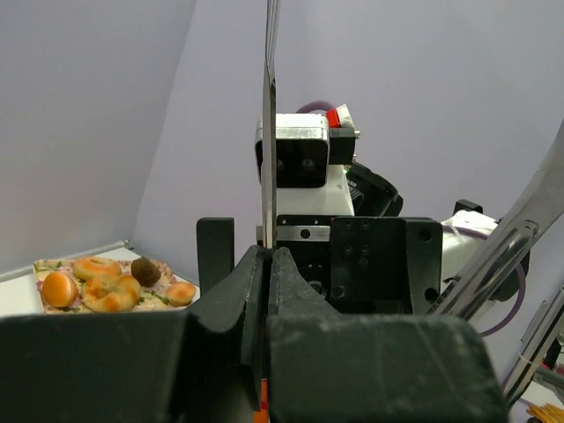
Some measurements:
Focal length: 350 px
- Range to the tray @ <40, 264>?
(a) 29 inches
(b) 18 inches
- (a) 29 inches
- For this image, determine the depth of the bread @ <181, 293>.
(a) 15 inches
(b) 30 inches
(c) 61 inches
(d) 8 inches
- (b) 30 inches
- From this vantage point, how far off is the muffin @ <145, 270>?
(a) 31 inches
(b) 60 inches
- (a) 31 inches
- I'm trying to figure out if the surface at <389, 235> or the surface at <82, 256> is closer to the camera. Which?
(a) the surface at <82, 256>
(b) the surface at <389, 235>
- (b) the surface at <389, 235>
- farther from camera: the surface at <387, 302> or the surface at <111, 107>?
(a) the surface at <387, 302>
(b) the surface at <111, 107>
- (b) the surface at <111, 107>
